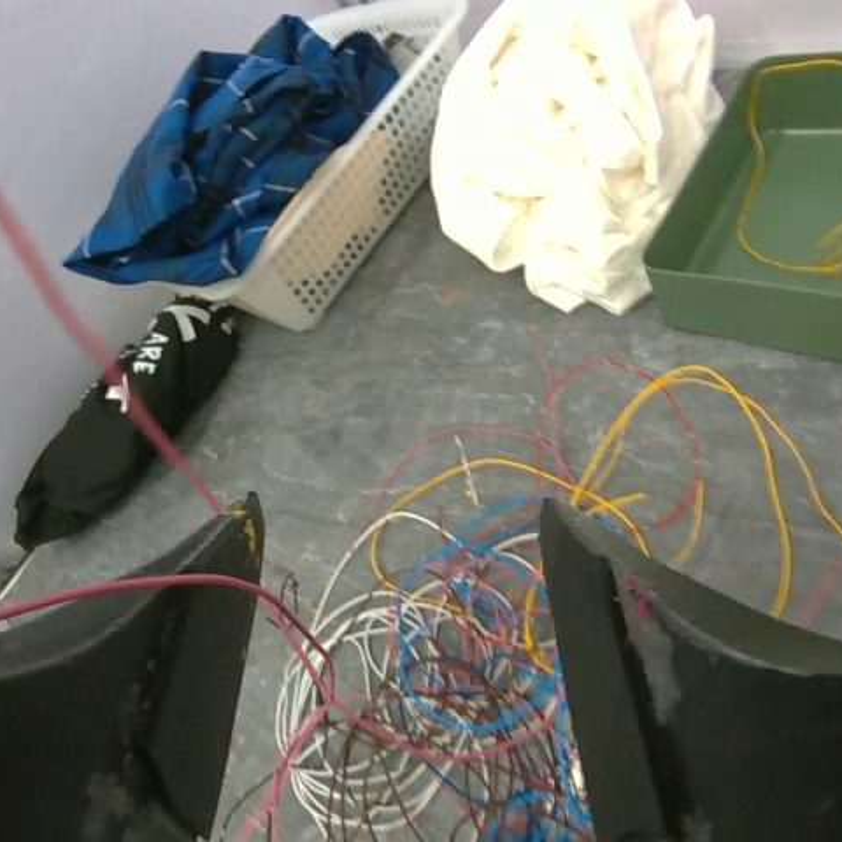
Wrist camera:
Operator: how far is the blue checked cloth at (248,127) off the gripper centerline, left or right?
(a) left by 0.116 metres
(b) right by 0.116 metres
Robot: a
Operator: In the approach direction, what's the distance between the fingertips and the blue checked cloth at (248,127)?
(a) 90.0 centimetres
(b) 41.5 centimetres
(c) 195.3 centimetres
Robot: b
